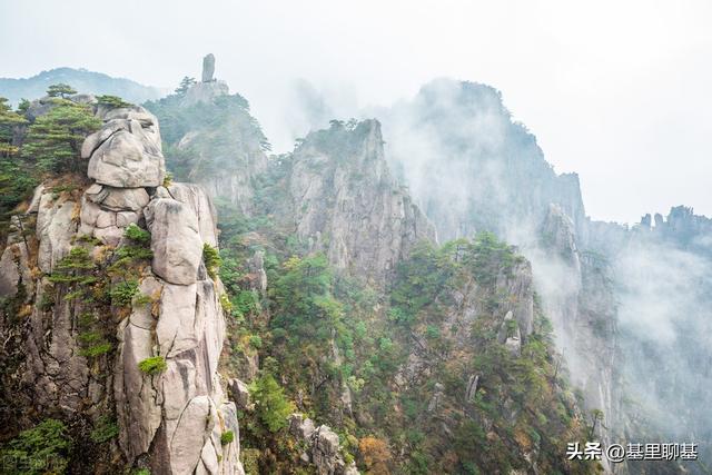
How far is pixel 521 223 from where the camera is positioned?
65312mm

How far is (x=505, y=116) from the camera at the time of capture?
239ft

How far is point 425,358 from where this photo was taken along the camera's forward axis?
31.9 meters

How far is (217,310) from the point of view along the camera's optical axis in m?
15.3

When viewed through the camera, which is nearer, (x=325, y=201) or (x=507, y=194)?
(x=325, y=201)

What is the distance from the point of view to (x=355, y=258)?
41.3 metres

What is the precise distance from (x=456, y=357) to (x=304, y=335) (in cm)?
1588

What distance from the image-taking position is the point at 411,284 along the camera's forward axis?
38500 millimetres

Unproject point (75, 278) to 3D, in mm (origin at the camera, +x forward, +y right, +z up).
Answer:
(12055, -10850, -1590)

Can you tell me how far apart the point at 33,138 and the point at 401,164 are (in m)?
56.3

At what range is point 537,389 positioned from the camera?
27.5 meters

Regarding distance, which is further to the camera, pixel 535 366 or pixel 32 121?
pixel 535 366

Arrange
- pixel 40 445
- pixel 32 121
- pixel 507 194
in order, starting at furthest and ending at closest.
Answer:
pixel 507 194 → pixel 32 121 → pixel 40 445

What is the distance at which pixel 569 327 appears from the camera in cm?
4341

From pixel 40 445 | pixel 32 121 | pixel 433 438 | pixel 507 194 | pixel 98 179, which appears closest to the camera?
pixel 40 445

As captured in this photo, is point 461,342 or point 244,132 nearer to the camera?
point 461,342

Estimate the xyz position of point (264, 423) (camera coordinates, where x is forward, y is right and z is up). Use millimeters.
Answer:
(18047, -5307, -10743)

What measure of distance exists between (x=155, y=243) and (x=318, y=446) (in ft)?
50.4

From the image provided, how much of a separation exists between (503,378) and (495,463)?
679 cm

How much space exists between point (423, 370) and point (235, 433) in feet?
72.3

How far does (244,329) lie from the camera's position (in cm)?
2272

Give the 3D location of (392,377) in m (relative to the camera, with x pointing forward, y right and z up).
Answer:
(30.22, 3.50, -13.57)

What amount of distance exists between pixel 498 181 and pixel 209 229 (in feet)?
212
